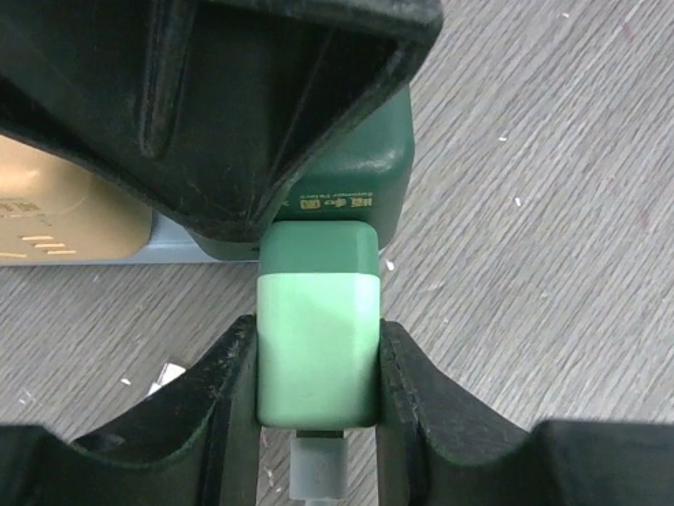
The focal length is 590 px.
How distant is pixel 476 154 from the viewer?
209 mm

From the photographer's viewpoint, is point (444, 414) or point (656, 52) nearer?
point (444, 414)

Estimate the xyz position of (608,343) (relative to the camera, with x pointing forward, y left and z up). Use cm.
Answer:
(19.2, -8.8, -2.9)

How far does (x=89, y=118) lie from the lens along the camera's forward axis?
0.270 ft

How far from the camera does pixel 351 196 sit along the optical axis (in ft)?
0.405

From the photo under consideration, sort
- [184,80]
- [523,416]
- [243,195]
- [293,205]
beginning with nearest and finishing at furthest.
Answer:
[184,80], [243,195], [293,205], [523,416]

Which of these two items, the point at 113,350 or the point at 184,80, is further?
the point at 113,350

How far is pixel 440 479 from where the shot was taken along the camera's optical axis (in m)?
0.057

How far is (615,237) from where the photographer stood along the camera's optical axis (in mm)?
201

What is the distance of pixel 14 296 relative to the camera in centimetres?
19.9

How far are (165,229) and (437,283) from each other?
89 millimetres

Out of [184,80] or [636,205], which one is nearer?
[184,80]

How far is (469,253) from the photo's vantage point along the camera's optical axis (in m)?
0.200

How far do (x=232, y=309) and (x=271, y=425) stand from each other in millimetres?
79

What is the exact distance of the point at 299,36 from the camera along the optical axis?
0.072 metres

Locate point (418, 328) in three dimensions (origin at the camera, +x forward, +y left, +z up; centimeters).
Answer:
(19.4, -2.7, -2.5)

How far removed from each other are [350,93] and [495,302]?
0.454 ft

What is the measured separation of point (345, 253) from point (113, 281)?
0.349 ft

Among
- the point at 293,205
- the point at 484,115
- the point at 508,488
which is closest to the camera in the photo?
the point at 508,488

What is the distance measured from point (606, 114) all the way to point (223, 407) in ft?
0.598

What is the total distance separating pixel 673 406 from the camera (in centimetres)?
18.7

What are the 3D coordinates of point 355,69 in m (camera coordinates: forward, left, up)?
(0.069, -0.002, 0.021)
